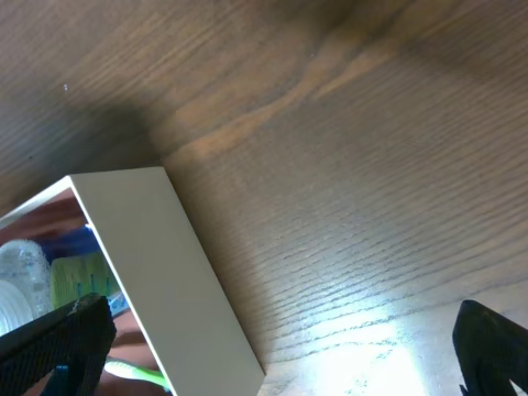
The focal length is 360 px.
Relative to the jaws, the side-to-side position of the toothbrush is fourteen centimetres to the left.
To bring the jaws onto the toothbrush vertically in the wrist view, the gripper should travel nineteen centimetres down.
